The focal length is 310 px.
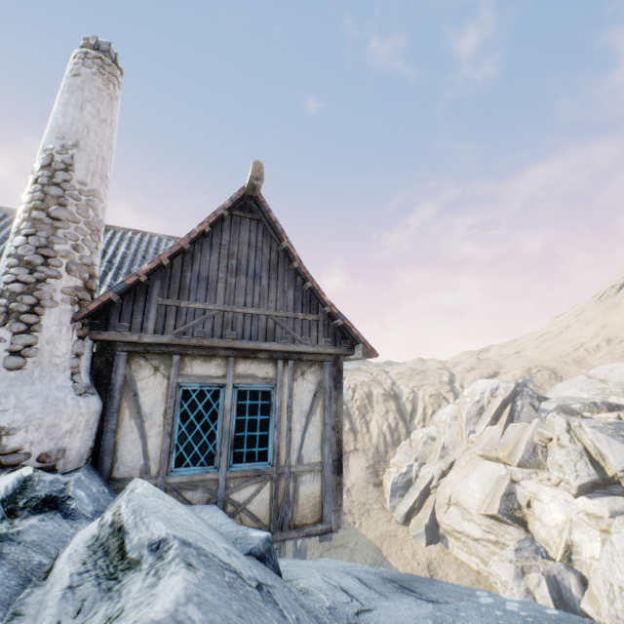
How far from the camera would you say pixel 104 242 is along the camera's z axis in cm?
695

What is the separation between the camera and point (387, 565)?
1966 centimetres

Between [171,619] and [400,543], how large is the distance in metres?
25.8

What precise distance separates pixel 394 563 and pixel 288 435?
20827 mm

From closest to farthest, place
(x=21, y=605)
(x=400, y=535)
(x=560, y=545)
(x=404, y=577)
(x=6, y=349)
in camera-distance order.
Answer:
(x=21, y=605)
(x=6, y=349)
(x=404, y=577)
(x=560, y=545)
(x=400, y=535)

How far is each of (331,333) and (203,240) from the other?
9.32 feet

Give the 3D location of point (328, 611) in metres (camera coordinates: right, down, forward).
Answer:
(0.16, 3.05, 3.17)

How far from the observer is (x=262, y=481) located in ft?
16.8

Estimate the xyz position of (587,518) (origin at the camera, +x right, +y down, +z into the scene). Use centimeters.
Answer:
(1589, 1190, 1800)

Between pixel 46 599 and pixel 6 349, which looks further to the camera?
pixel 6 349

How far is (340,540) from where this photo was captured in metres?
21.8

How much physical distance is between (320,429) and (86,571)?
13.5 ft

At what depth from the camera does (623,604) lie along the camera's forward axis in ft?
44.9

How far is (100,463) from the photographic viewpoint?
434 centimetres

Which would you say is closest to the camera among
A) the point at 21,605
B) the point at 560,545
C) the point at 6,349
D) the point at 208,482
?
the point at 21,605

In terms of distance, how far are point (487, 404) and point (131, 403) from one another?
104ft

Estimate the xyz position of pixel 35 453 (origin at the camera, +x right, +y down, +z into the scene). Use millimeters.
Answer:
(-3144, 1614, 3549)

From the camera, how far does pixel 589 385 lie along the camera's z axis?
3027 centimetres

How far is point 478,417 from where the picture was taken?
28609mm

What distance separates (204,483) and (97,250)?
3902 mm

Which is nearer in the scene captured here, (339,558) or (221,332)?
(221,332)

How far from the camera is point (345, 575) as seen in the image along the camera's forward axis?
3928 mm

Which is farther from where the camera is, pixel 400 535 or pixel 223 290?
pixel 400 535
